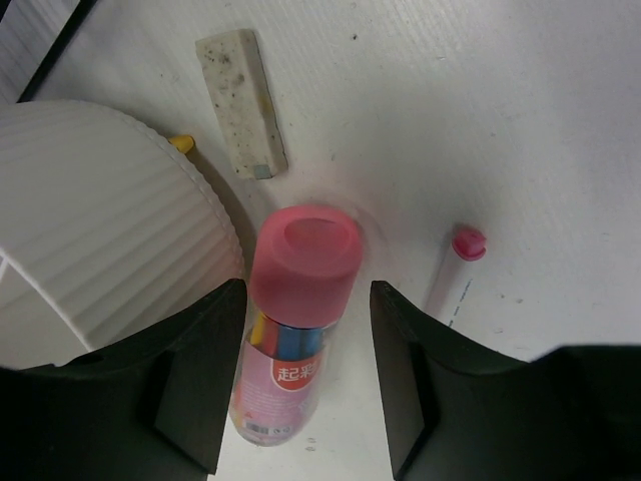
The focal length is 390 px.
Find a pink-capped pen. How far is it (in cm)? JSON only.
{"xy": [461, 256], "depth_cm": 14.7}
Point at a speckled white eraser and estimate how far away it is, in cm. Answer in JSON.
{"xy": [241, 100], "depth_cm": 14.7}
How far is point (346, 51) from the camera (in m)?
0.134
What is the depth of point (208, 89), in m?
0.149
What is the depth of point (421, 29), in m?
0.123
